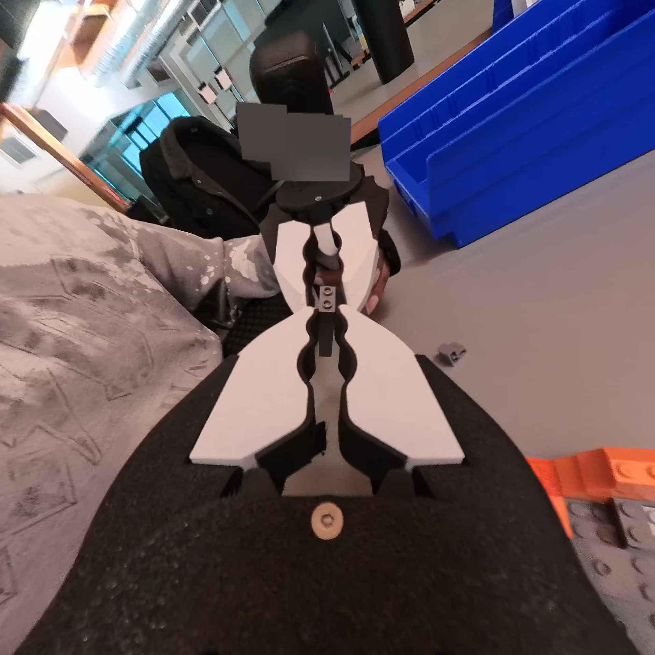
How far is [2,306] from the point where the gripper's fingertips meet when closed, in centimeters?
26.5

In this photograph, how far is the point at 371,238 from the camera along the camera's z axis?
7.08 inches

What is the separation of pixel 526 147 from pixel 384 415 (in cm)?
25.4

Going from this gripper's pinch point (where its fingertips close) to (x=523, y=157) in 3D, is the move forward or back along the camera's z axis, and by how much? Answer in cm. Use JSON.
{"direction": "forward", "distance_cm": 7.3}

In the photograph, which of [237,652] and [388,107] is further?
[388,107]

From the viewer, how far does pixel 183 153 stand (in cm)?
88.3

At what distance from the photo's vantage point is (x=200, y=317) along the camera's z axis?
1.478 feet

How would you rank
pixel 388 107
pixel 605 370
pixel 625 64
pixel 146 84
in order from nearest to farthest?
pixel 605 370
pixel 625 64
pixel 388 107
pixel 146 84

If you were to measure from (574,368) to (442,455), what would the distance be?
0.153m

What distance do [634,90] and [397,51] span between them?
68.9 cm

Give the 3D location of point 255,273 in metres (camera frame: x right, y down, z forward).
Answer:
(-0.106, -0.079, 0.404)

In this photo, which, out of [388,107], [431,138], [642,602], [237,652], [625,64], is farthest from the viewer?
[388,107]

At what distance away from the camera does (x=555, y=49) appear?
318mm

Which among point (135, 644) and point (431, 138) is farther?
point (431, 138)

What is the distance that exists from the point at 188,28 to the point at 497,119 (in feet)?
24.123

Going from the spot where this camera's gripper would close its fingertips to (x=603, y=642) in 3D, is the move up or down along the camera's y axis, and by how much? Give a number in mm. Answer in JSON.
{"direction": "down", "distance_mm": 54}

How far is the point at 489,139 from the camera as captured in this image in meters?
0.204

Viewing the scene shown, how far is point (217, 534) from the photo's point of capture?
0.156 ft

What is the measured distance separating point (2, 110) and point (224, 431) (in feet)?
18.545

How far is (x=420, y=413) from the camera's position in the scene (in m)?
0.074

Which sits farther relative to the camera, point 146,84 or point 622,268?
point 146,84

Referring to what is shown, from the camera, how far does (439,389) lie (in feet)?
0.267

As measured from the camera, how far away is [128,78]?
4557 millimetres

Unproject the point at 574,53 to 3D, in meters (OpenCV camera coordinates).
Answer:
(0.287, -0.319, 0.319)

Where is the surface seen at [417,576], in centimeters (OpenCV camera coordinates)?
(1.4, 3.9, 4.3)

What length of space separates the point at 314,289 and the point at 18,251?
0.265 m

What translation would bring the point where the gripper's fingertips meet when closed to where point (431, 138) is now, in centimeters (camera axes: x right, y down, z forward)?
(14.1, -24.7, 22.7)
